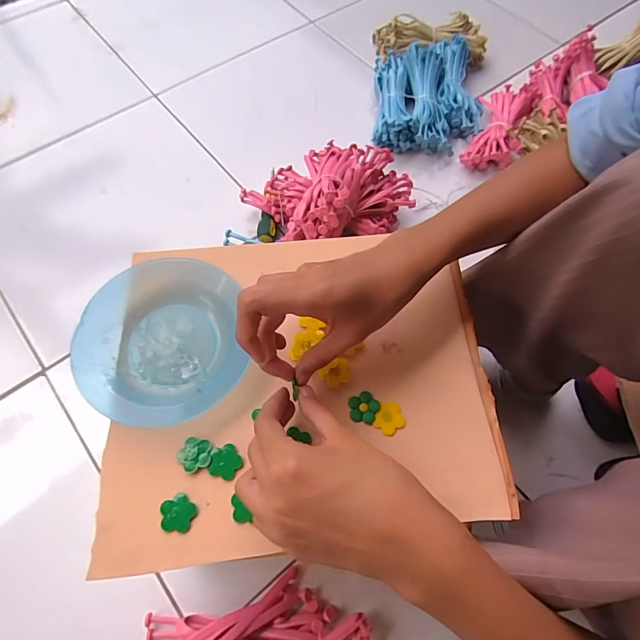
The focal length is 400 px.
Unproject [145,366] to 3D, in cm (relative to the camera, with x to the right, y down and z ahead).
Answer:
(-13.2, 3.5, 30.5)

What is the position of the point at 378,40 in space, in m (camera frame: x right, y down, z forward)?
(0.120, -0.577, 0.815)

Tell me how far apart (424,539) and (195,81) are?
892 mm

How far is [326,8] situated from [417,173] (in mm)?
897

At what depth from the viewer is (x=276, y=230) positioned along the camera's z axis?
620mm

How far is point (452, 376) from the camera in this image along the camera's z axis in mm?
314

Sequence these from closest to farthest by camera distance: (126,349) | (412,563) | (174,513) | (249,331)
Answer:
(412,563) < (249,331) < (174,513) < (126,349)

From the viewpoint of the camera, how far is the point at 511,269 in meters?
0.318

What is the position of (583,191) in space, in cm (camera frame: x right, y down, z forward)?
(16.8, -8.2, 25.1)

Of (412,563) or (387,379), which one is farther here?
(387,379)

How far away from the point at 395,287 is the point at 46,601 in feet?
1.832

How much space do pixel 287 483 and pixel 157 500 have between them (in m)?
0.121

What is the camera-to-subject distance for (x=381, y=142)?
69.4 centimetres

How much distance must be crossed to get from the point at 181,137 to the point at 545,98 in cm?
66.1

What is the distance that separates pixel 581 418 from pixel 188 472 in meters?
0.518

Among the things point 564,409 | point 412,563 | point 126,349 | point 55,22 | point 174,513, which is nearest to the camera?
point 412,563

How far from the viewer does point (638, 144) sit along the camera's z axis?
0.829ft

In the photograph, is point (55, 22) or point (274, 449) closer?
point (274, 449)

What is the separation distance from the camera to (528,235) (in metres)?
0.292

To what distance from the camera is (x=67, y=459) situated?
1.796 ft

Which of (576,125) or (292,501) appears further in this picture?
(576,125)

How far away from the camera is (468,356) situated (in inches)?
12.53

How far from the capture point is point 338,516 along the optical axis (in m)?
0.204
